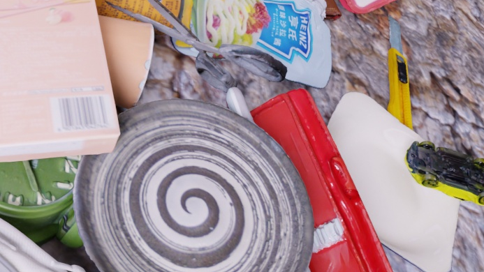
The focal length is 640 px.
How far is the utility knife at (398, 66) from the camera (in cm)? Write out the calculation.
Edge pixels: (392, 17), (401, 122)
Physical size parallel to the image plane ≈ 13.0 cm
Size in pixels = sqrt((401 - 392)^2 + (122 - 17)^2) = 105 px
Depth = focal length * physical size / size in pixels = 640 * 13.0 / 105 = 79.2 cm
